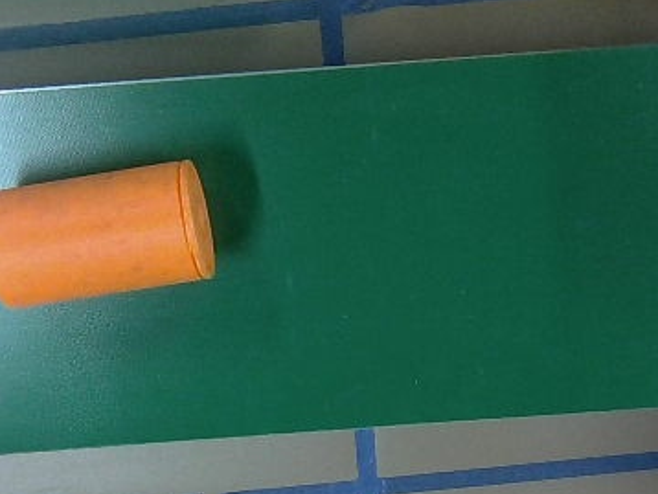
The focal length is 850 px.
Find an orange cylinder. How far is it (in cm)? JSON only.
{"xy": [127, 228], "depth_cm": 31.7}
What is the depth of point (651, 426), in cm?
44.8
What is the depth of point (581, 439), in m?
0.449
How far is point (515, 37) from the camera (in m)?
0.396
